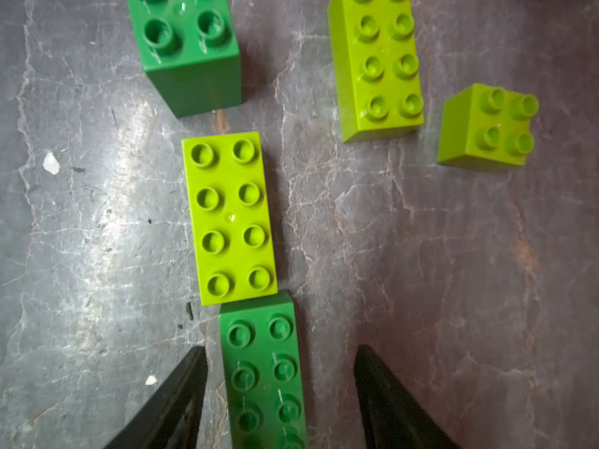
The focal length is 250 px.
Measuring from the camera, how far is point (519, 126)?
0.128 m

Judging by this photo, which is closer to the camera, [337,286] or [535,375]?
[337,286]

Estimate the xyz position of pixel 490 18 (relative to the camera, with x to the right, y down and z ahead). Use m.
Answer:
(0.104, -0.106, 0.147)

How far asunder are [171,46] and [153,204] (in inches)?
2.50

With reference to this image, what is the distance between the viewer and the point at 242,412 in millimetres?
103

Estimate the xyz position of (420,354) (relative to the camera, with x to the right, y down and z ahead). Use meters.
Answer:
(0.064, 0.064, 0.142)

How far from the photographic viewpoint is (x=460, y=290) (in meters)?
0.146

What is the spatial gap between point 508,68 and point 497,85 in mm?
12

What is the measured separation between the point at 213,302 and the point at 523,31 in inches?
8.40

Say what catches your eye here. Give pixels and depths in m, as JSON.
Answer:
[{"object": "dark green square brick", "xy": [189, 46], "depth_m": 0.078}, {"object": "dark green oblong brick", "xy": [264, 373], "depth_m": 0.107}, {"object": "lime square", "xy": [489, 128], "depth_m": 0.120}, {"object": "lime oblong brick", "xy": [231, 217], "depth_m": 0.101}]

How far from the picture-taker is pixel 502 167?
135 millimetres

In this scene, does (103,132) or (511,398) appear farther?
(511,398)

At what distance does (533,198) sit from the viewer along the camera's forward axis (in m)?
0.155

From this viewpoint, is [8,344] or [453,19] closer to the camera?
[8,344]

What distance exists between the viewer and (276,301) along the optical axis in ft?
0.361

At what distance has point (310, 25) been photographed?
0.412ft

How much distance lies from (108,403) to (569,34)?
30.5 centimetres

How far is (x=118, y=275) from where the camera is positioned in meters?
0.109
